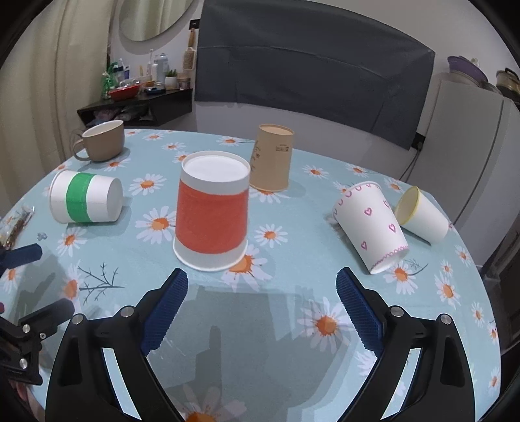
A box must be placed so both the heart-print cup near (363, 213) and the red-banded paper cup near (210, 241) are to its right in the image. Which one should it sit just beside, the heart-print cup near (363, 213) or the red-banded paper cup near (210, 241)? the red-banded paper cup
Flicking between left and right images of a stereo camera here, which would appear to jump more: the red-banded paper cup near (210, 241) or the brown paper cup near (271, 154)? the red-banded paper cup
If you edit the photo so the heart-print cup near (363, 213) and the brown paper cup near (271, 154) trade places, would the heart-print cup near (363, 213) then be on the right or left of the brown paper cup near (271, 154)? left
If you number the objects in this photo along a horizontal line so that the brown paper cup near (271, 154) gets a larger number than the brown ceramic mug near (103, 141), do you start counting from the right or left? left
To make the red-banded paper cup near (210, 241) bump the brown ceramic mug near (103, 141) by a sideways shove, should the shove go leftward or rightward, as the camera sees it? leftward
